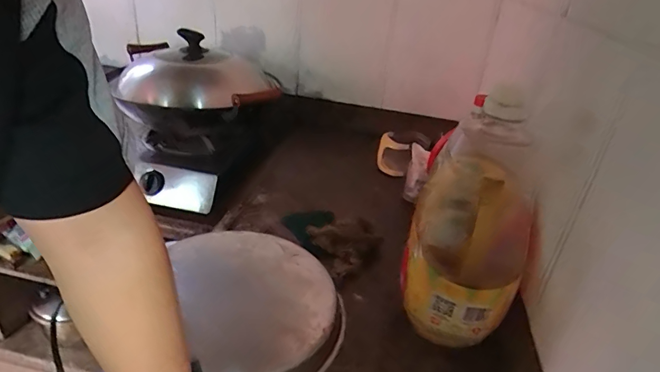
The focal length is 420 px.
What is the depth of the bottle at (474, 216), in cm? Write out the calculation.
Edges: (505, 85), (441, 345)
Actual size ≈ 32.1 cm
Apparent size = √((505 − 441)² + (345 − 85)²) = 268 px
Distance from the camera = focal length × actual size / apparent size = 420 × 32.1 / 268 = 50.3 cm
